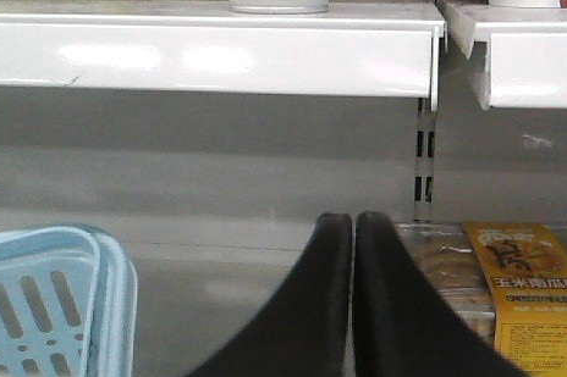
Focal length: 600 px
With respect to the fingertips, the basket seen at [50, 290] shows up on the left side of the frame.
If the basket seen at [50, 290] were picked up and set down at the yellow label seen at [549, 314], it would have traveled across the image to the right.
